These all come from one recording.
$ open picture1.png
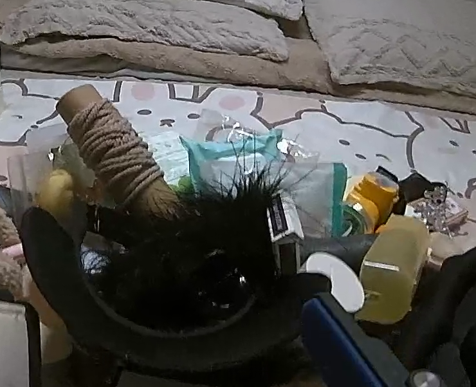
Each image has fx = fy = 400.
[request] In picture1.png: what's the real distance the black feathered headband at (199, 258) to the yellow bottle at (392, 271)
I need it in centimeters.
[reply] distance from the black feathered headband at (199, 258) to the yellow bottle at (392, 271) is roughly 13.5cm
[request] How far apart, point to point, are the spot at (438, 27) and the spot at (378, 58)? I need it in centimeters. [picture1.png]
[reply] Between the spot at (438, 27) and the spot at (378, 58), the distance is 27.5cm.
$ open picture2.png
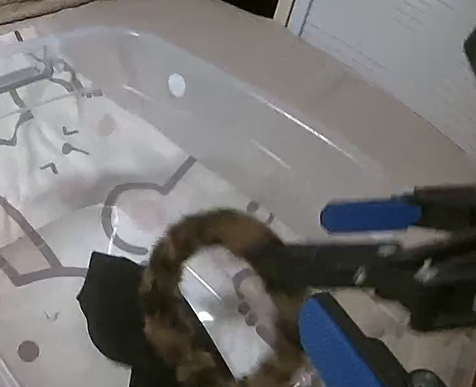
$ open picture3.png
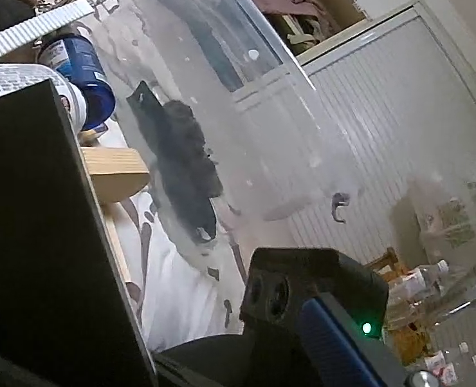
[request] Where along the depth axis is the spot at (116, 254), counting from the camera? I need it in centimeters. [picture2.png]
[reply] Seen from the camera, the spot at (116, 254) lies at a depth of 39.5cm.
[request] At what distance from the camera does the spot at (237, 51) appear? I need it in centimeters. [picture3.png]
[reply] In camera coordinates, the spot at (237, 51) has a depth of 40.5cm.
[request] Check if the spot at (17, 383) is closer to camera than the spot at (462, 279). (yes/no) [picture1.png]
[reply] Yes.
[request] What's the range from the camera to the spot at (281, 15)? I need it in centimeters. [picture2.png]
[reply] The distance from the camera to the spot at (281, 15) comes out to 95.5cm.
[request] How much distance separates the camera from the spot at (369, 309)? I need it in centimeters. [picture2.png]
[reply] The spot at (369, 309) appears at a camera distance of 43.2cm.
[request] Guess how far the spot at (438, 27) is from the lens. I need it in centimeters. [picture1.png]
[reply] The estimated depth of the spot at (438, 27) from the camera is 93.1cm.
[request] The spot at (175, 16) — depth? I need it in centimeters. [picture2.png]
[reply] The depth of the spot at (175, 16) is 87.6cm.
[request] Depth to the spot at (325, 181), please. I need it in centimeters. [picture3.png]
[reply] The distance from the camera to the spot at (325, 181) is 42.1cm.
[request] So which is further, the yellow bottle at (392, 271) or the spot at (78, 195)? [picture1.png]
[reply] Of the yellow bottle at (392, 271) and the spot at (78, 195), the more remote from the camera is the spot at (78, 195).
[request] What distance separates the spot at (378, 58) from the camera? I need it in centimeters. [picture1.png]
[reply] The distance from the camera to the spot at (378, 58) is 86.8cm.
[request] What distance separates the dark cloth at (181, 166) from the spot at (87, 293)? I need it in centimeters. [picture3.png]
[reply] As the crow flies, the dark cloth at (181, 166) to the spot at (87, 293) is 38.9cm.
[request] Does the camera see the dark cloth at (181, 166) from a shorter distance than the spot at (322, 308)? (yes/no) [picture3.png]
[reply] No.
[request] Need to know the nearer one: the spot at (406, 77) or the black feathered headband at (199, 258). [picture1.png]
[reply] Of the spot at (406, 77) and the black feathered headband at (199, 258), the one in front from the camera's view is the black feathered headband at (199, 258).
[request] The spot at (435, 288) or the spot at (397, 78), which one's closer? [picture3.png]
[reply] Looking at the spot at (397, 78) and the spot at (435, 288), what sits nearer the lens is the spot at (435, 288).
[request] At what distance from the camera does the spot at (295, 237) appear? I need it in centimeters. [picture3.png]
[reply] The estimated depth of the spot at (295, 237) from the camera is 131.4cm.
